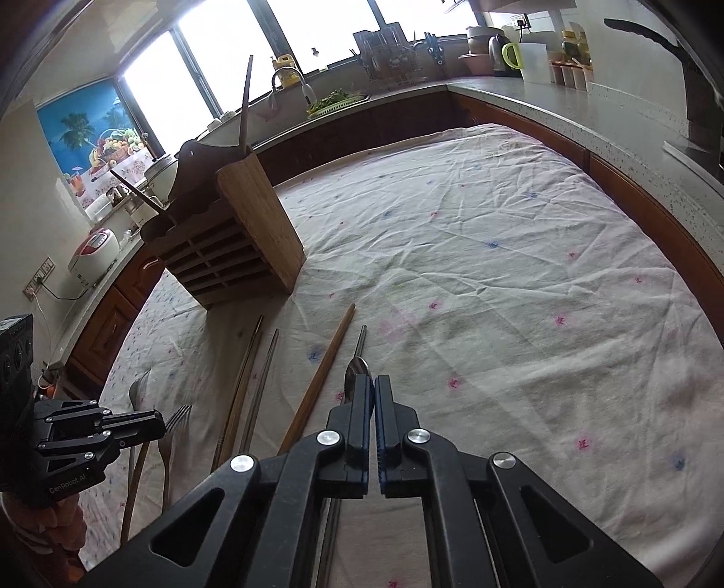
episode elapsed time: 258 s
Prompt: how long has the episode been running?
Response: The episode has been running for 258 s.

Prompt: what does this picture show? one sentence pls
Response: A gripper's view of cutlery and a slatted holder on a cloth-covered table in a kitchen.

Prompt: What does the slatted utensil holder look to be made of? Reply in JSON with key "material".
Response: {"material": "wood"}

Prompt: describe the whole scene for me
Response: A kitchen table covered with a pale cloth dotted with small coloured marks holds chopsticks, forks, a spoon and a wooden utensil holder. A black gripper reaches in from the bottom, and a second one held by a hand is at the left. Behind the table, counters with wooden cabinets run under bright windows.

Prompt: Give me the range from the camera to the tabletop at 497,271. Use cm. Answer in JSON.
Response: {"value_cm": 19.9}

